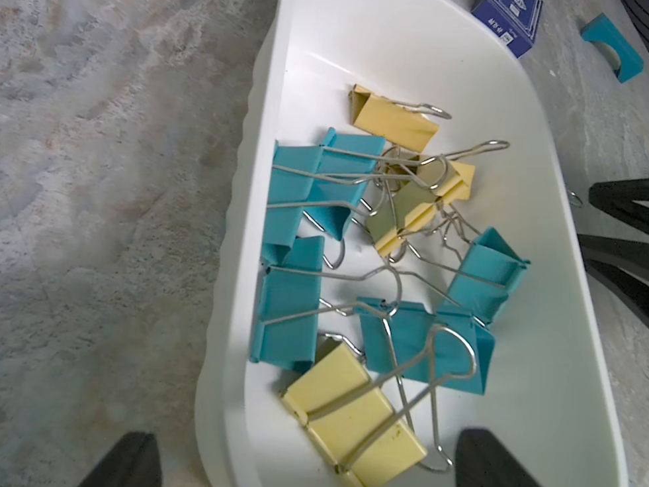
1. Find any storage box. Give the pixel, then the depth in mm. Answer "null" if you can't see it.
368,22, 266 millimetres
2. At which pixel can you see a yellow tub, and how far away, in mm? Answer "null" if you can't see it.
null
